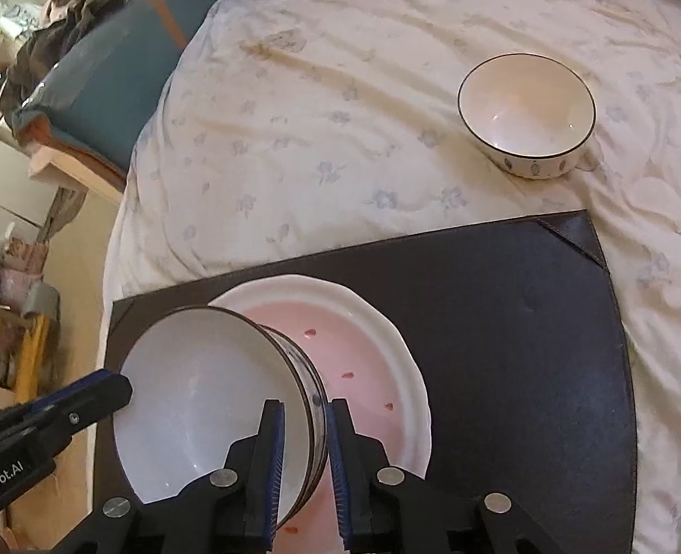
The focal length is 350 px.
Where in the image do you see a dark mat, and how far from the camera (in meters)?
(517, 341), 0.197 meters

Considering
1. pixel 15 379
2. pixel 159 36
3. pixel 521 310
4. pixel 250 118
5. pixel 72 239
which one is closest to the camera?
pixel 521 310

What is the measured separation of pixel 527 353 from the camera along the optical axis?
0.191 meters

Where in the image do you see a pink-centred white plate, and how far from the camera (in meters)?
(374, 376), 0.192 meters

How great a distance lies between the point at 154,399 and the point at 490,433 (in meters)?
0.184

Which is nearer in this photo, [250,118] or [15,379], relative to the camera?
[250,118]

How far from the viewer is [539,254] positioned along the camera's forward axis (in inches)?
8.42

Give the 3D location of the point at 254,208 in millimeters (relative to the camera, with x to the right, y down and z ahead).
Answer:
(-81, -67, 324)

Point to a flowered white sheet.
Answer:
(345, 113)

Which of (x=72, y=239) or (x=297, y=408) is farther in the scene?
(x=72, y=239)

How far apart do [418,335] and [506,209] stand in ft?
0.379

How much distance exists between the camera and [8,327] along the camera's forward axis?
47.44 inches

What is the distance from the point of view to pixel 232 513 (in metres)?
0.061

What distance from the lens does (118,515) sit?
5.0cm

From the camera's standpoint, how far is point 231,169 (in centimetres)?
36.4

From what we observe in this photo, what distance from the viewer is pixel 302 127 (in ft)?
1.156

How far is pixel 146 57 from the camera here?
498mm

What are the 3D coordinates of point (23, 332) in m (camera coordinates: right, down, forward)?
(-1.360, 0.189, 1.047)

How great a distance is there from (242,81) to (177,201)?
0.688ft

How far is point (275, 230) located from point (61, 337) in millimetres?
1476
